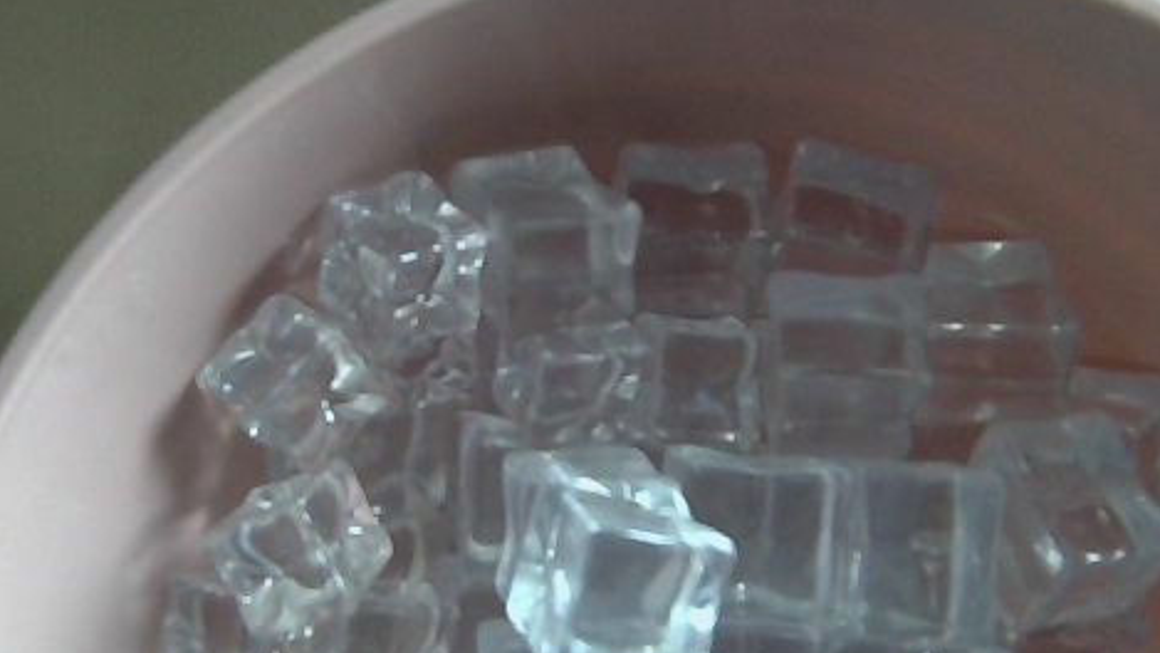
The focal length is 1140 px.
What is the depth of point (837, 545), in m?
0.168
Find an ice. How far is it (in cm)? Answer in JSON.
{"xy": [401, 248], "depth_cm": 16.8}
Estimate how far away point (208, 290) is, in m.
0.155
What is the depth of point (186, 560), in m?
0.173
